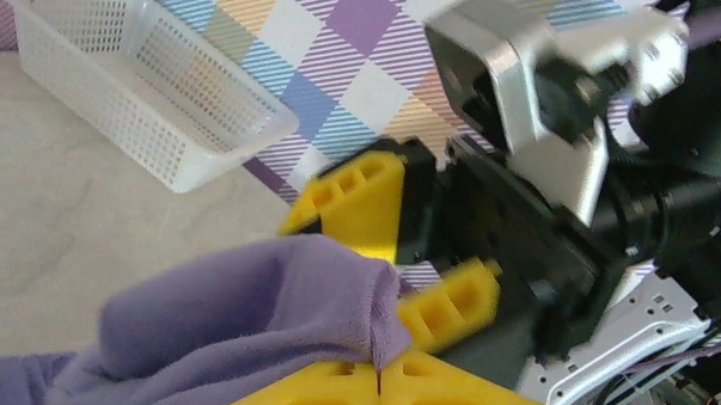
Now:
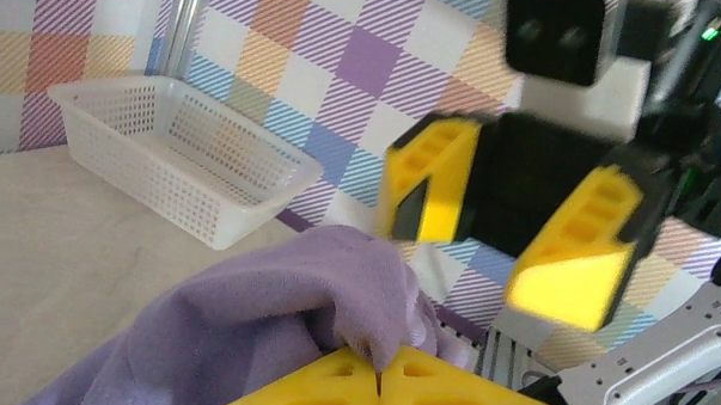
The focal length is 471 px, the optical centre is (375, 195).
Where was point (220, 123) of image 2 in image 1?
[194, 56]
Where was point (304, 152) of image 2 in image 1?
[280, 101]
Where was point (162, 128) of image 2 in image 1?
[129, 50]
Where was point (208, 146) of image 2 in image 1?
[178, 78]
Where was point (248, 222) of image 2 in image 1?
[212, 168]
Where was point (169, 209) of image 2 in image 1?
[128, 142]
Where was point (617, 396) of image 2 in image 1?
[559, 393]
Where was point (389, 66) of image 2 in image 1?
[384, 24]
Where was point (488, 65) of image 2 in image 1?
hidden
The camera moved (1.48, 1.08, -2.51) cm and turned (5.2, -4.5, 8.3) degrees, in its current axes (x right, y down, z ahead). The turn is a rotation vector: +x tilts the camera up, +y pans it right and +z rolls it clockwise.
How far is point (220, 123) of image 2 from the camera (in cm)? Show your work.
In image 1: (194, 56)
Lens distortion: small
Corrected for the turn = (194, 56) rotated by (-5.2, 4.5, -8.3) degrees = (224, 128)
Disparity in y = 128 - 123 = 5 px, too small to triangulate
Depth ~ 83.8 cm
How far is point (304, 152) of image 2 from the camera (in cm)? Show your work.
In image 1: (280, 101)
Lens distortion: small
Corrected for the turn = (280, 101) rotated by (-5.2, 4.5, -8.3) degrees = (310, 157)
Disparity in x = 310 - 304 = 6 px, too small to triangulate
Depth ~ 83.6 cm
